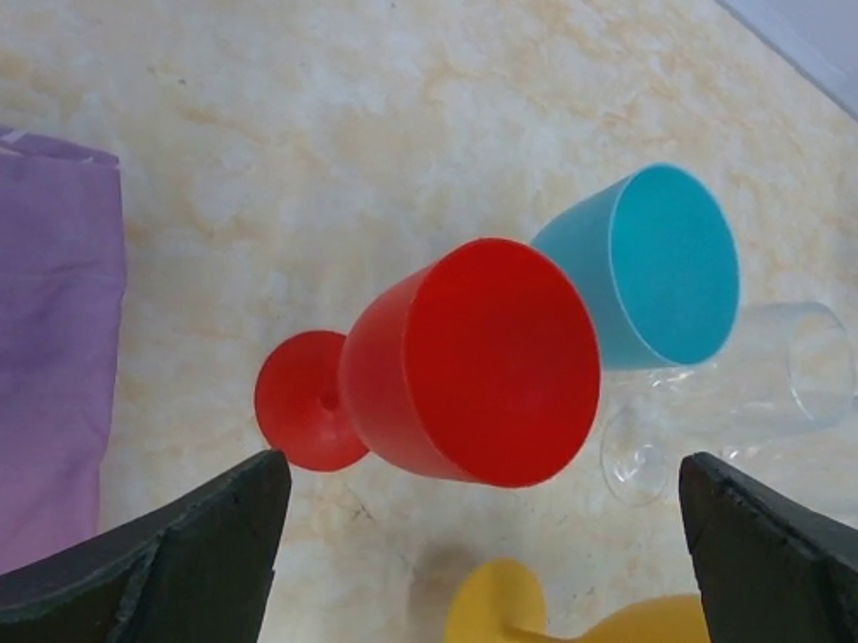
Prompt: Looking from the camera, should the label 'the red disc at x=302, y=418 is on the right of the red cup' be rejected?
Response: yes

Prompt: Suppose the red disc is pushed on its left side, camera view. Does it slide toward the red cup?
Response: yes

